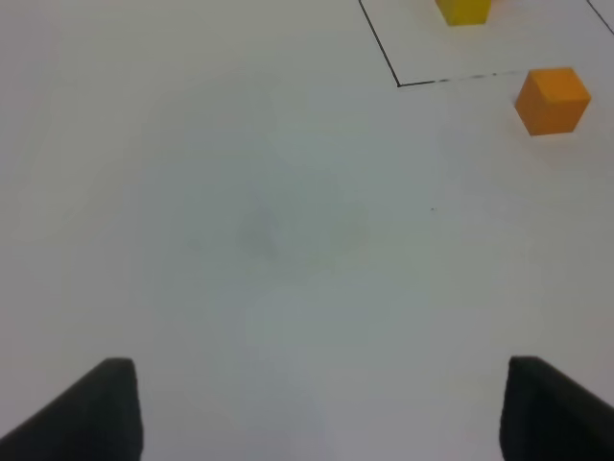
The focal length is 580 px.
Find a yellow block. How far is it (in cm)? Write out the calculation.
Pixel: (474, 14)
Endpoints: (442, 12), (487, 12)
Span in the image = 487 − 442 = 45 px
True span ≈ 4.3 cm
Distance from the camera = focal length × true span / span in the image = 580 × 4.3 / 45 = 55.4 cm
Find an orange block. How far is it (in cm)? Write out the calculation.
Pixel: (553, 100)
Endpoints: (516, 103), (590, 99)
Span in the image = √((590 − 516)² + (103 − 99)²) = 74 px
True span ≈ 5.8 cm
Distance from the camera = focal length × true span / span in the image = 580 × 5.8 / 74 = 45.5 cm
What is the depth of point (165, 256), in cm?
42.0
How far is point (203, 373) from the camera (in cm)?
36.8
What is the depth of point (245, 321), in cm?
39.0
